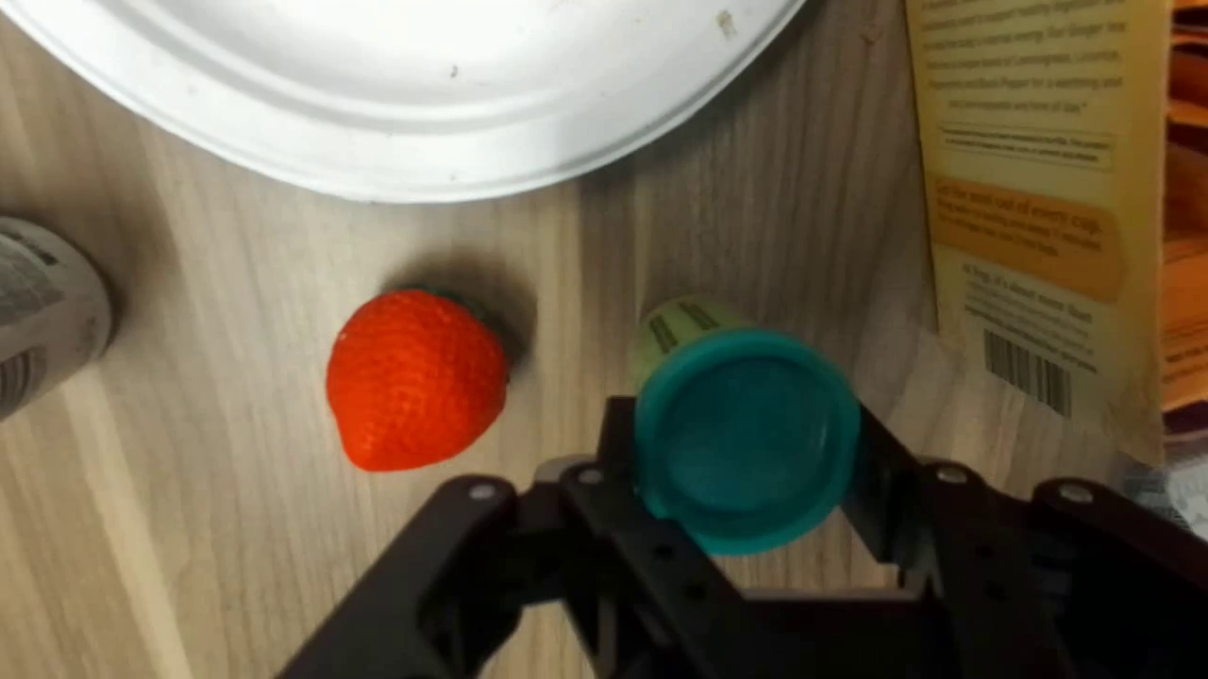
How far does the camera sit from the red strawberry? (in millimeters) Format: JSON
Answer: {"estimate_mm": 160}
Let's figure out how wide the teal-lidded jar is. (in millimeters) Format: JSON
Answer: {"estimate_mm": 48}
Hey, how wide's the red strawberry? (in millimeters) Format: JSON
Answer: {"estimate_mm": 44}
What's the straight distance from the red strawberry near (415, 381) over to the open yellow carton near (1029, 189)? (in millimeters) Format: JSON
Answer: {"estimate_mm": 142}
